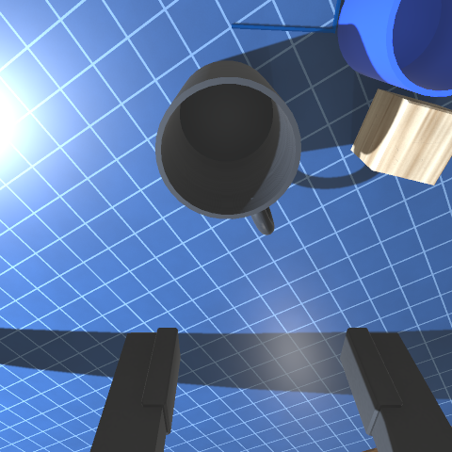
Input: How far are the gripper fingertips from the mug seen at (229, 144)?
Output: 20cm
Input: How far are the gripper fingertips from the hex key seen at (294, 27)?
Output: 22cm
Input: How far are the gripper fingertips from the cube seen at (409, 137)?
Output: 19cm
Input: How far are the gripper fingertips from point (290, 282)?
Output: 26cm
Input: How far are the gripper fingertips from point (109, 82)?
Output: 23cm
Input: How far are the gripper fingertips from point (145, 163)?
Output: 22cm
